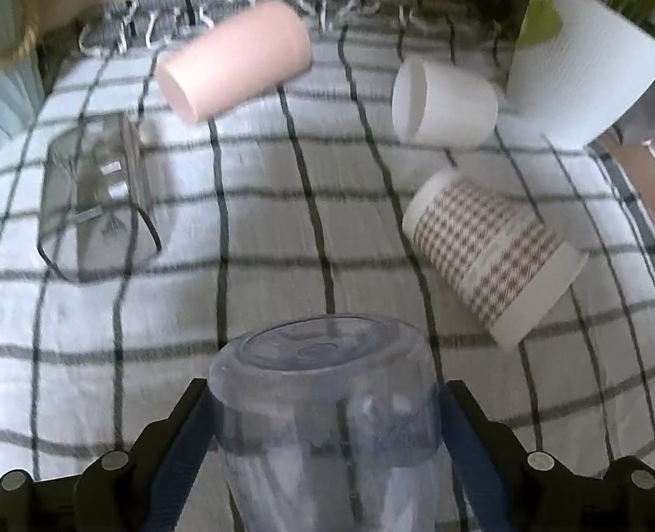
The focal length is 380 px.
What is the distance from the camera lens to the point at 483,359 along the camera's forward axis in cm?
20.4

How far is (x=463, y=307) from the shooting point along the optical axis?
219mm

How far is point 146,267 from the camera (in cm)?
21.1

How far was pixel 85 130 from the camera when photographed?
0.632 feet

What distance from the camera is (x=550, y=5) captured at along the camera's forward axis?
0.20 metres

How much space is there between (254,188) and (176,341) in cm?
11.0

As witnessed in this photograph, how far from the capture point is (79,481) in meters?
0.06

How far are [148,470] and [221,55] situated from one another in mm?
257

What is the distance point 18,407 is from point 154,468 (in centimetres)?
17.6

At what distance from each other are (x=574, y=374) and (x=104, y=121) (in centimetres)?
34.0

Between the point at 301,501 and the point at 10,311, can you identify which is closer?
the point at 301,501

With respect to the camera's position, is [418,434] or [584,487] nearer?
[584,487]

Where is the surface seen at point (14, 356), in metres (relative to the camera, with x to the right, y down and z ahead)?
(-0.194, 0.053, 0.173)

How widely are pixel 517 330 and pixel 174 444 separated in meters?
0.16

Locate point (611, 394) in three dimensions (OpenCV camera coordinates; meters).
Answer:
(0.196, 0.085, 0.198)

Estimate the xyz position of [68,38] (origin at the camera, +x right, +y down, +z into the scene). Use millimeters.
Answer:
(-281, -253, 291)

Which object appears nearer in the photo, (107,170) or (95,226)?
(107,170)

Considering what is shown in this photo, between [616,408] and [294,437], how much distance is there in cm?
23.9

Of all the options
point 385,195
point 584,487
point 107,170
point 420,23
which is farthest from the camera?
point 420,23

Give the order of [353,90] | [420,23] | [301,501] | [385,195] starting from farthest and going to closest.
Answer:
[420,23]
[353,90]
[385,195]
[301,501]

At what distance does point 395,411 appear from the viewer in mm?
91

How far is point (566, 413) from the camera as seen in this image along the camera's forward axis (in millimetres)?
191

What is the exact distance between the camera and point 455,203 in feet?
0.63
